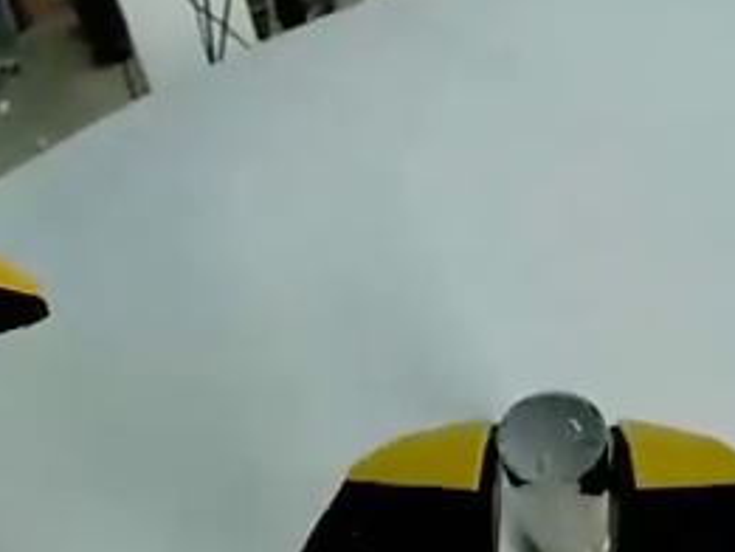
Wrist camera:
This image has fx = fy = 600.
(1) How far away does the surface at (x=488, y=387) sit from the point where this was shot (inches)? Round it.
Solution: roughly 7 inches
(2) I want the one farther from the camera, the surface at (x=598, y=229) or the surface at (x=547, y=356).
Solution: the surface at (x=598, y=229)
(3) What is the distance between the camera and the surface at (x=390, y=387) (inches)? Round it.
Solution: roughly 7 inches
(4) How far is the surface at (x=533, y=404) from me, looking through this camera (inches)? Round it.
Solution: roughly 4 inches
